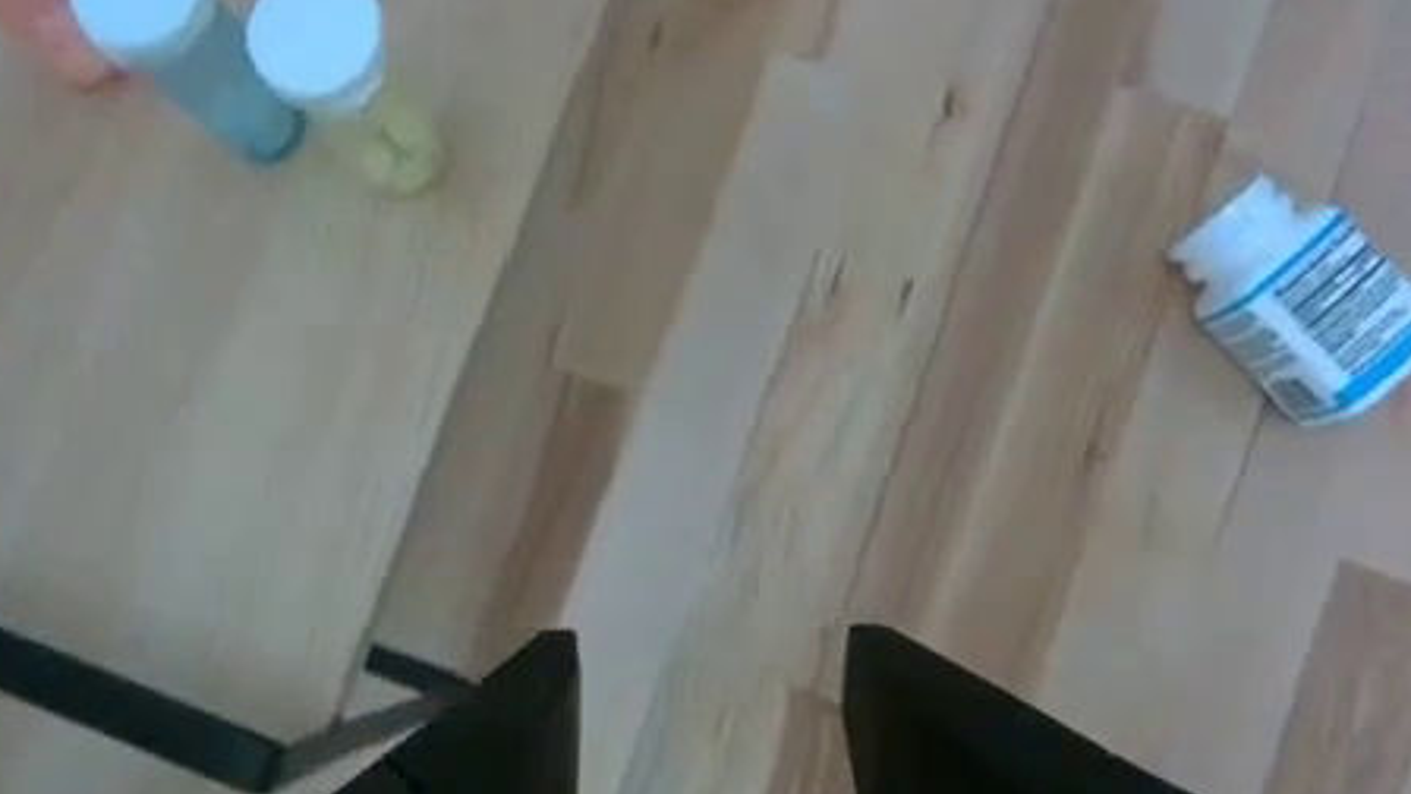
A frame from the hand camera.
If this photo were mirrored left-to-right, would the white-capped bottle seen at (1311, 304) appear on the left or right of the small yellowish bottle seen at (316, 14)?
left

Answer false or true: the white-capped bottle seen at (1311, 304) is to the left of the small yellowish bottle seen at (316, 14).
false

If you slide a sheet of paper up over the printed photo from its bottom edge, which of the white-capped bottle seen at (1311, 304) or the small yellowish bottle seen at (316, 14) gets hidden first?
the white-capped bottle

